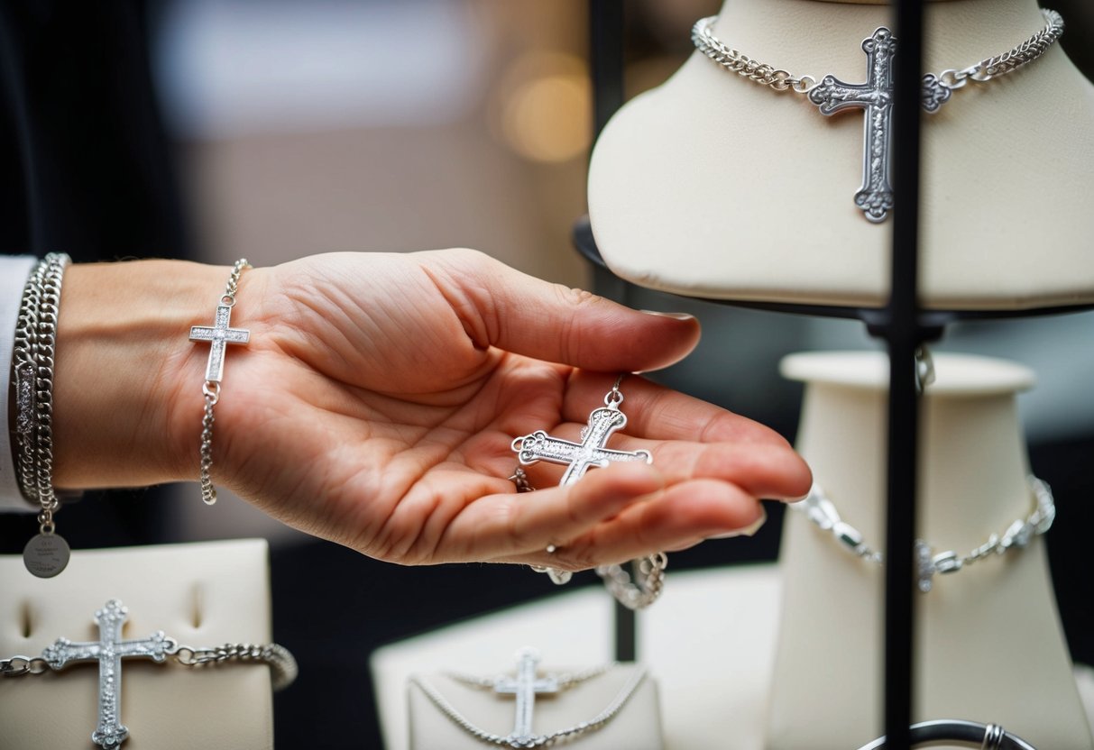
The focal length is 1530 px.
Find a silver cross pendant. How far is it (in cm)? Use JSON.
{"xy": [874, 116], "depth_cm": 39.0}
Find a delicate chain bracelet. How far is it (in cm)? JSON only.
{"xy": [39, 410], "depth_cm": 42.8}
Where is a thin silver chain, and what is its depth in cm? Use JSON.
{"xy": [944, 77], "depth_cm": 38.7}
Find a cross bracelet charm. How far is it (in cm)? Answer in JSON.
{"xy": [216, 368], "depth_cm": 41.9}
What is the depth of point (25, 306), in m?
0.434
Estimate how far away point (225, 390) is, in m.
0.415
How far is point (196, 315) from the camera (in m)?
0.443
